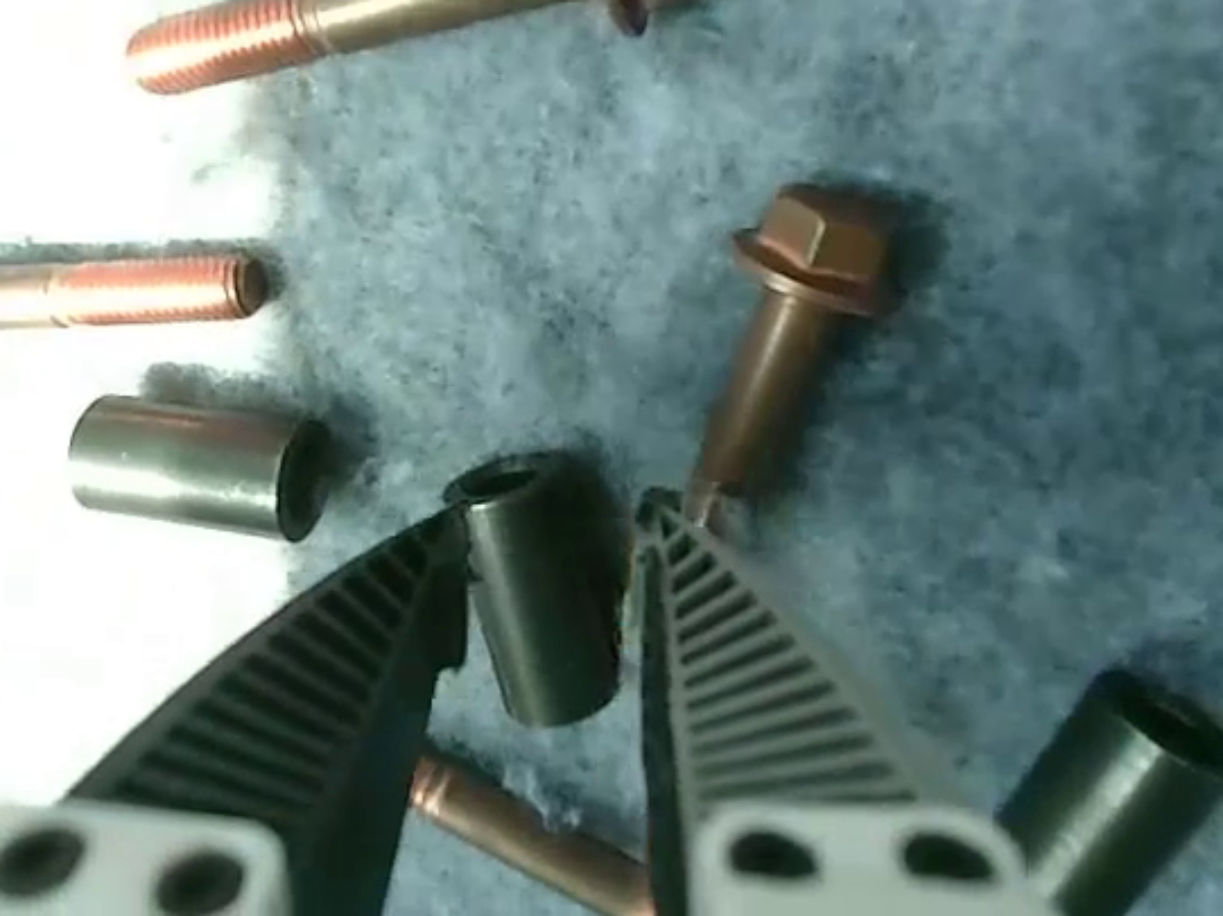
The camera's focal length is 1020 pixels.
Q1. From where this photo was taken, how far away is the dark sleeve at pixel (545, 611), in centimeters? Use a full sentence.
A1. From where the picture was taken, the dark sleeve at pixel (545, 611) is about 13.5 cm away.

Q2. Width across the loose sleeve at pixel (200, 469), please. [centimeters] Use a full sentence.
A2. Side to side, the width of the loose sleeve at pixel (200, 469) is about 1.7 cm.

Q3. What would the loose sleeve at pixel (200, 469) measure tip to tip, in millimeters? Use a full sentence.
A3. Based on the photo, the length of the loose sleeve at pixel (200, 469) is estimated at 36 mm.

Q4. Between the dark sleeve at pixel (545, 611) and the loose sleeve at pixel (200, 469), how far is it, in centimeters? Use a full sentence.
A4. The distance of the loose sleeve at pixel (200, 469) from the dark sleeve at pixel (545, 611) is about 5.1 cm.

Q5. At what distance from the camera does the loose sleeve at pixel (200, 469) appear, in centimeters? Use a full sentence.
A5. From the lens, the loose sleeve at pixel (200, 469) is about 14.1 cm away.

